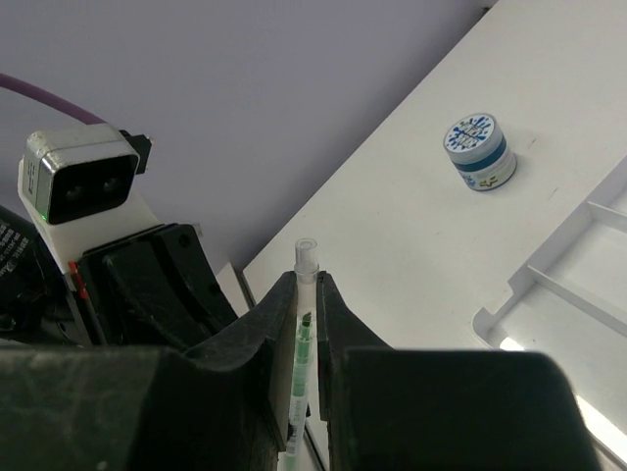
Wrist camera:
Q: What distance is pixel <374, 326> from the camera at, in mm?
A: About 466 mm.
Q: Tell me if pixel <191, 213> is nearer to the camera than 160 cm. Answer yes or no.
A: Yes.
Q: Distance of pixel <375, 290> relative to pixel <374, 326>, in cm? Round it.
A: About 5 cm.
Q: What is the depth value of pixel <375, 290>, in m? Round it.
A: About 0.50 m.
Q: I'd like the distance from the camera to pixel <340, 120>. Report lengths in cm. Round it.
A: About 74 cm.
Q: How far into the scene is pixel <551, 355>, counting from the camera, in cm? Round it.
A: About 33 cm.
